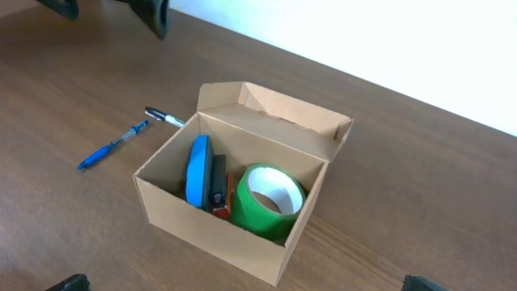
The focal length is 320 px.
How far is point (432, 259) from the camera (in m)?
0.425
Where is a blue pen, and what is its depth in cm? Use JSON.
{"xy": [98, 155], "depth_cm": 51.0}
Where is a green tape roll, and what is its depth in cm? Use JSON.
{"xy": [266, 182], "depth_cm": 44.0}
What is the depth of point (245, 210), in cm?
39.6
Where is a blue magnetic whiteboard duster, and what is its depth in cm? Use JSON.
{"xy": [199, 163], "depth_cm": 41.2}
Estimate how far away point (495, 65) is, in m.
0.554
